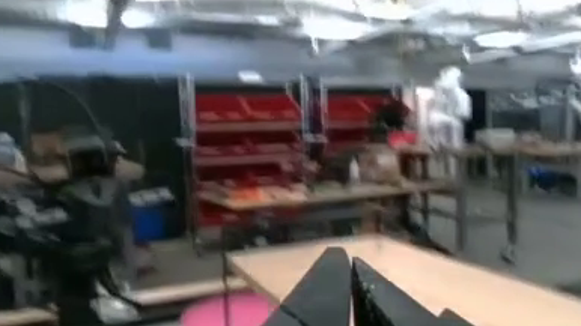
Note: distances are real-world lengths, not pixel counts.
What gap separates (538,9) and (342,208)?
3.457 metres

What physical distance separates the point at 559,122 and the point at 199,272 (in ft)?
14.334

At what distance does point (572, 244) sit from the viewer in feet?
13.555

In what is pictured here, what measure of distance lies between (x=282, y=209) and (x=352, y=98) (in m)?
1.970

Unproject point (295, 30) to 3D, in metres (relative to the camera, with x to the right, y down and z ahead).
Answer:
(0.057, -1.405, 5.233)

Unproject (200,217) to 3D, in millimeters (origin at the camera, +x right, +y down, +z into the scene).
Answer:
(-732, 446, 3974)

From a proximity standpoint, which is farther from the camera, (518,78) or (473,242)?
(518,78)

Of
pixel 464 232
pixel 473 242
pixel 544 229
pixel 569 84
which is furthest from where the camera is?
pixel 569 84

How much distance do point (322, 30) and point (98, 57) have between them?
2.310 metres

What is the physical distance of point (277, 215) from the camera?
3.282 meters

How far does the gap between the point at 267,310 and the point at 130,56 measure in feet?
15.040

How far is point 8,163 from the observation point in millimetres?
2762

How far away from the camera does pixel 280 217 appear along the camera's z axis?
3.287 m

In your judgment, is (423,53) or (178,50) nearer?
(178,50)

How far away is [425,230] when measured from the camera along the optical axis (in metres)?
3.860

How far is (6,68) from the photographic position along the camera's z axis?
172.81 inches

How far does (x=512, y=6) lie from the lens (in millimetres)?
5160

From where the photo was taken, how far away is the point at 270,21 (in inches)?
199.94

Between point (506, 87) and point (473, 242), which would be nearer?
point (473, 242)

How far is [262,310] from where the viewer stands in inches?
28.92

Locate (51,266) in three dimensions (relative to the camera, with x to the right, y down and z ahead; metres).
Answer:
(-0.335, 0.146, 0.677)

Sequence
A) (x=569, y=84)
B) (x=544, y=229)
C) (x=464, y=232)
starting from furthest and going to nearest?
(x=569, y=84) > (x=544, y=229) > (x=464, y=232)

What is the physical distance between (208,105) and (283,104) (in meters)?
0.713
